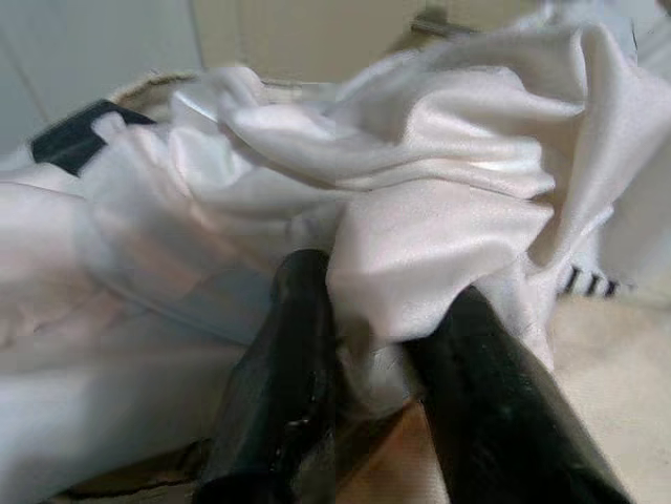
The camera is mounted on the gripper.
pixel (x=321, y=321) distance from lens ... 7 cm
camera depth of pixel (x=198, y=208) ... 12 cm
camera depth of pixel (x=328, y=316) ... 7 cm
lens-to-pixel (x=496, y=201) distance ... 8 cm
pixel (x=383, y=279) range from camera ... 7 cm
pixel (x=263, y=343) camera depth ... 6 cm
sensor-to-pixel (x=350, y=279) distance ... 7 cm
